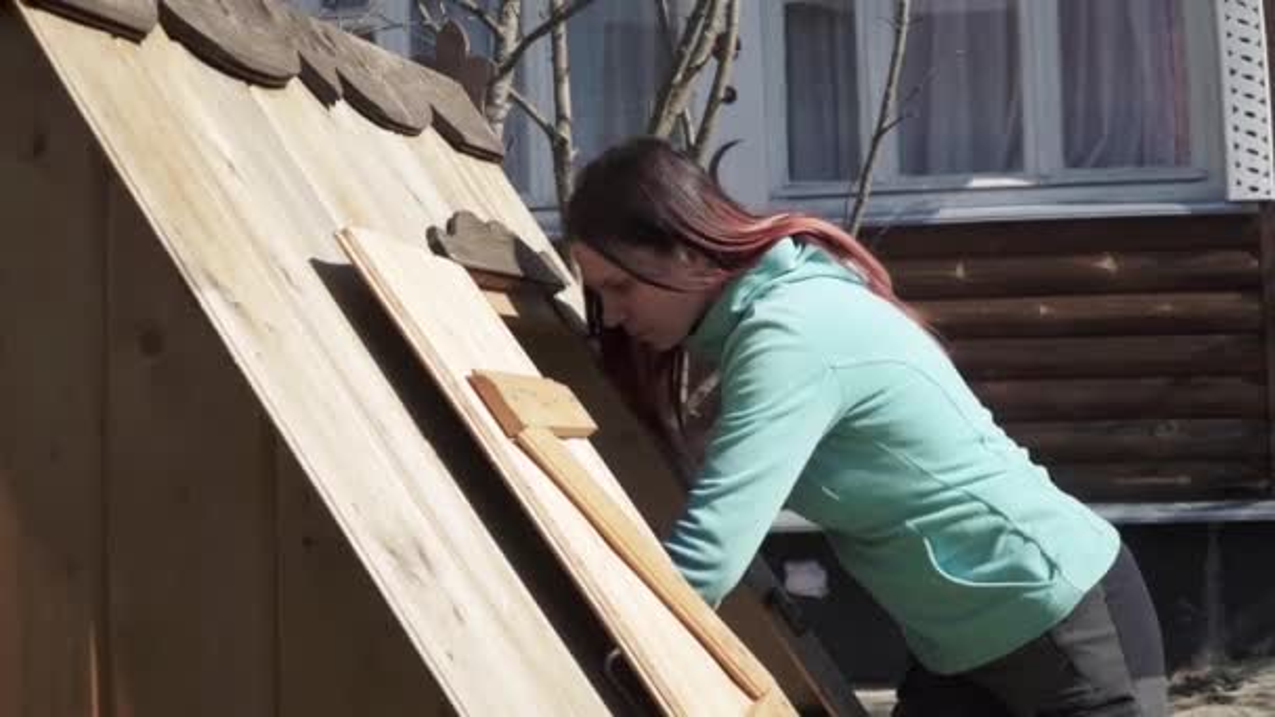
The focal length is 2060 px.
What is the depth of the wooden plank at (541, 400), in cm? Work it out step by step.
Edge pixels: (469, 378), (597, 429)
True size ≈ 16.6 cm
Apparent size = √((597 − 469)² + (429 − 378)²) = 138 px
Depth = focal length × true size ÷ apparent size = 2060 × 16.6 ÷ 138 = 247.8 cm
